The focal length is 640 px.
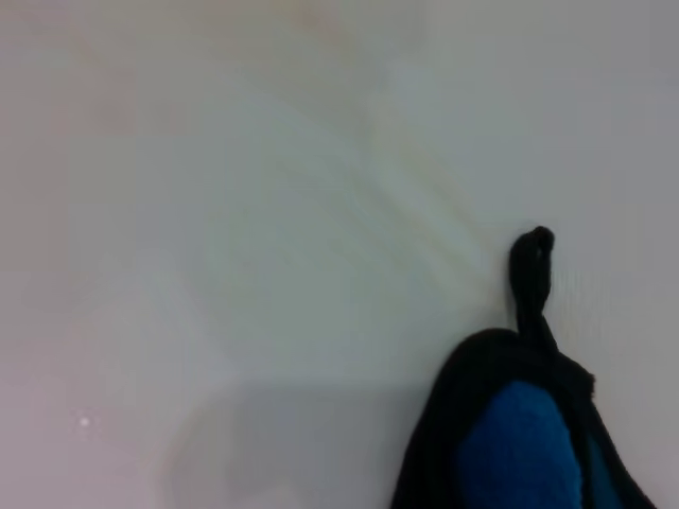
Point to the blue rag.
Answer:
(522, 446)

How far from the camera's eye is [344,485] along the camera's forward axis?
0.541ft

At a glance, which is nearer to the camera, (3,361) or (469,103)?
(3,361)

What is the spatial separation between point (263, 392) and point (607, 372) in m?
0.12

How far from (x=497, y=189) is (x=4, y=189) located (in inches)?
5.60

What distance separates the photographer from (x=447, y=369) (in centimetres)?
18.8

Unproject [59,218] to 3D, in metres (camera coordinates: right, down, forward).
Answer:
(-0.065, -0.008, 0.147)

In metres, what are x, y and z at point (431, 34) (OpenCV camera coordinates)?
(0.028, -0.073, 0.212)

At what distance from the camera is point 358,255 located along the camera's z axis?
0.596ft

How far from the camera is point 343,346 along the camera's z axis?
17.3cm

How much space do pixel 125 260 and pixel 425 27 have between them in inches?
4.91

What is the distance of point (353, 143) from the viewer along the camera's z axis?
0.620ft

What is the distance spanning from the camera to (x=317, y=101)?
18.6cm

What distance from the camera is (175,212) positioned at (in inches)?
6.29

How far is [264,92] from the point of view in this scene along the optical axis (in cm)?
17.9

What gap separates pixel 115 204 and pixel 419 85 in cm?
10.3

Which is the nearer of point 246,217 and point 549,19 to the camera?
point 246,217
